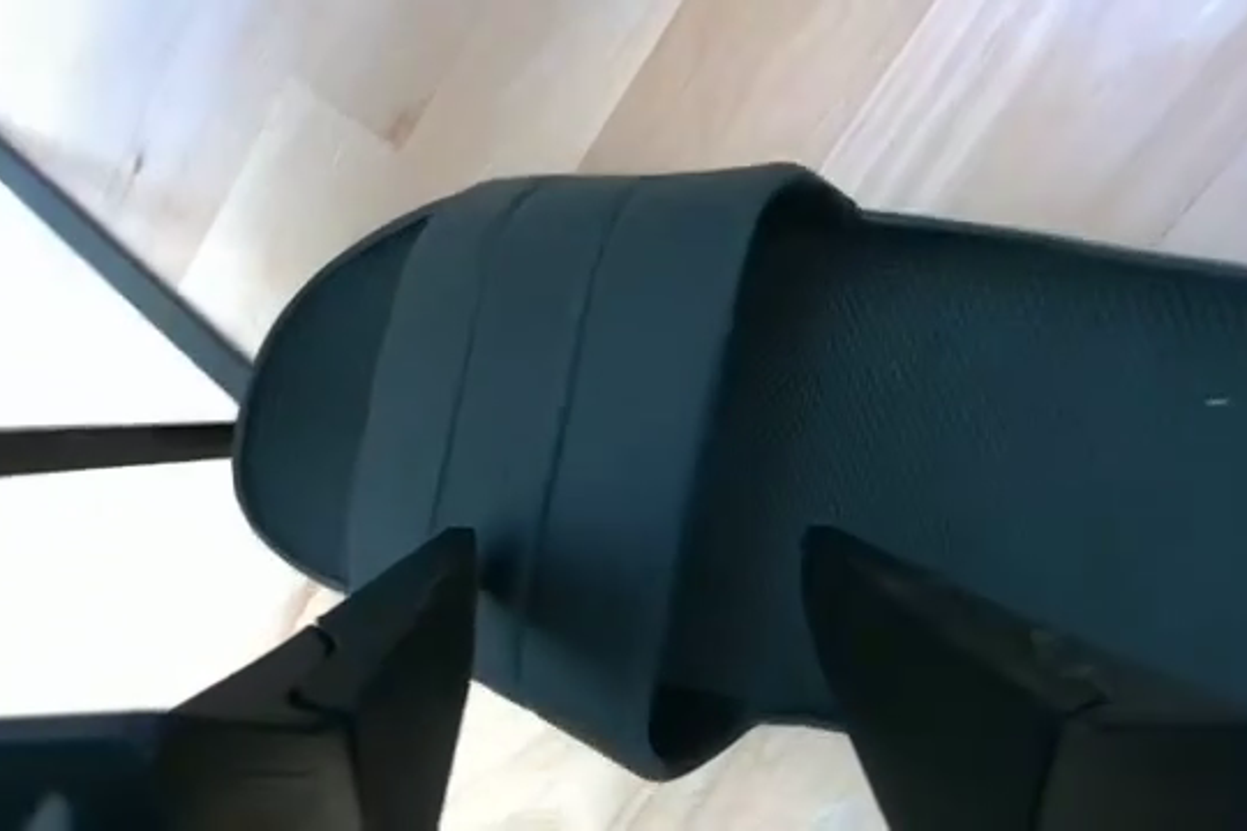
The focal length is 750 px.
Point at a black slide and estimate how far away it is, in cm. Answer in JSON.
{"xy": [640, 372], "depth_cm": 10.5}
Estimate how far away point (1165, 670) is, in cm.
11.3
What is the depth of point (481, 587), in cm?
11.5
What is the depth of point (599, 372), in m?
0.108
